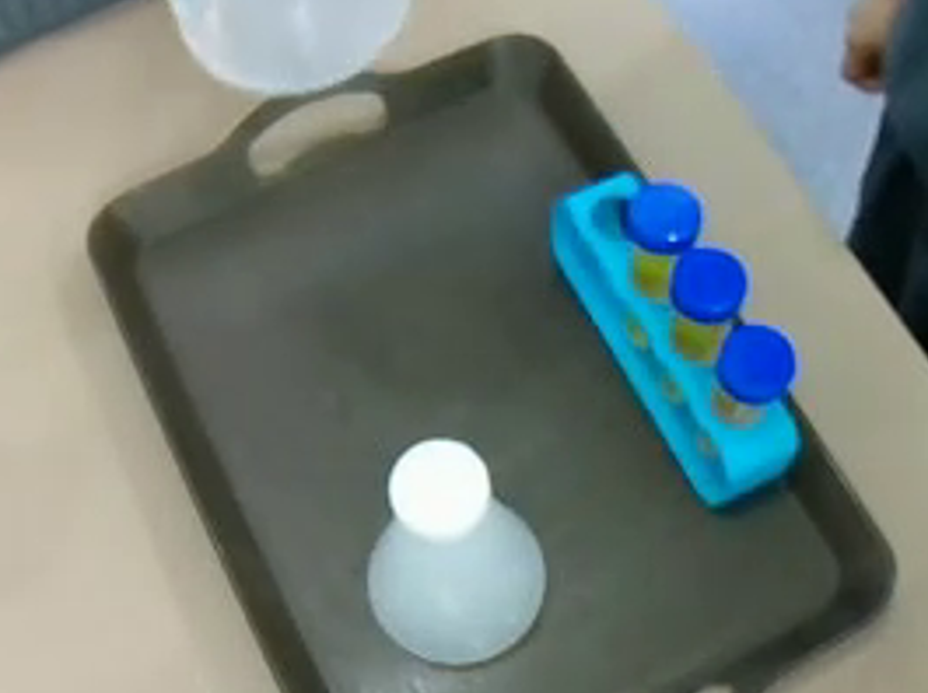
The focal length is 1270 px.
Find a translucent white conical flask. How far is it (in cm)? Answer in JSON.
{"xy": [453, 575], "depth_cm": 52.1}
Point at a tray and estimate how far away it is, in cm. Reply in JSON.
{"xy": [337, 292], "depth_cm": 67.2}
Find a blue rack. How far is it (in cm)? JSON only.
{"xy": [726, 460], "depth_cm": 58.6}
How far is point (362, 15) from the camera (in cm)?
43.1
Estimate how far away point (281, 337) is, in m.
0.66
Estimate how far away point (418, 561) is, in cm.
52.0
